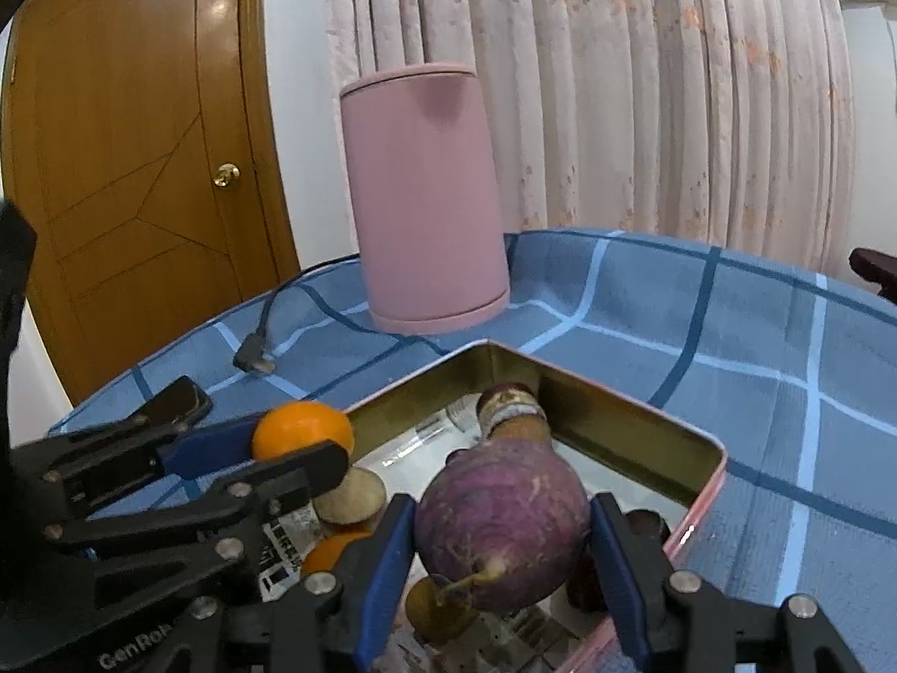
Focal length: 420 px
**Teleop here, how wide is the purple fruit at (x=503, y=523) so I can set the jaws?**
1.7 inches

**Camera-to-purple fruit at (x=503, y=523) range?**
3.7 inches

